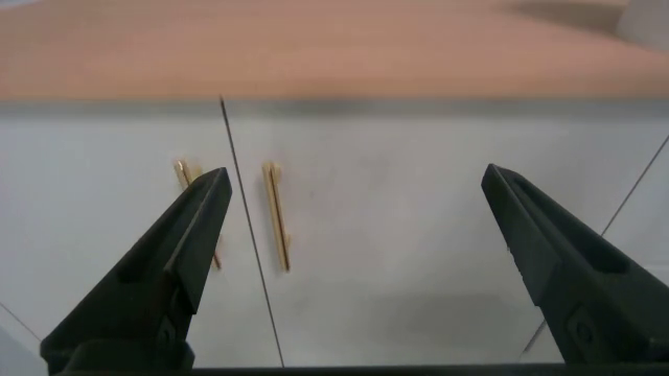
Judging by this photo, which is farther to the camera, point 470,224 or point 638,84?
point 470,224

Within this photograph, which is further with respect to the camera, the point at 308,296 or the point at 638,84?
the point at 308,296

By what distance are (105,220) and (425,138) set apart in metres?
0.35

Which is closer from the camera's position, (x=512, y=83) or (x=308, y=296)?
(x=512, y=83)

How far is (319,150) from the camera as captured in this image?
30.7 centimetres

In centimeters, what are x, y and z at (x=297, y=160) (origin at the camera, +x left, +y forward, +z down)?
(3.4, 31.3, -2.8)

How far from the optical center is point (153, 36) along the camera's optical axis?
0.40m

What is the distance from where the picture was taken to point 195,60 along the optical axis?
32.1 centimetres

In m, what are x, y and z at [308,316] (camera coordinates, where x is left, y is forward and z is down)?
(0.038, 0.519, 0.192)

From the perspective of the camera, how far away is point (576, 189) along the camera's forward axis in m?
0.34

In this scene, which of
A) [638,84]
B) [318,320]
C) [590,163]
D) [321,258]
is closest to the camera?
[638,84]

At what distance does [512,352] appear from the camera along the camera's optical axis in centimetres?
61.2

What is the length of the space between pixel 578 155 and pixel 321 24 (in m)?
0.31

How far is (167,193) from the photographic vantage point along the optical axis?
0.34 meters

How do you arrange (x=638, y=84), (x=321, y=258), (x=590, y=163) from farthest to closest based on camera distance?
(x=321, y=258), (x=590, y=163), (x=638, y=84)

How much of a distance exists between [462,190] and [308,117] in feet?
0.56

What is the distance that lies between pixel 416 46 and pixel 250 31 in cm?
19.4

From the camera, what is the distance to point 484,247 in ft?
1.33

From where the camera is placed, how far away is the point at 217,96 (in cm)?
26.7

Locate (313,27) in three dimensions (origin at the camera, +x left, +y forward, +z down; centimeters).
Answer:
(2.5, 40.7, -19.4)

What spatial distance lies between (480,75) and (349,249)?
232 mm

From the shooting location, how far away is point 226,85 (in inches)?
10.70

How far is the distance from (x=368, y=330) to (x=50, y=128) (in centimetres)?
48.6
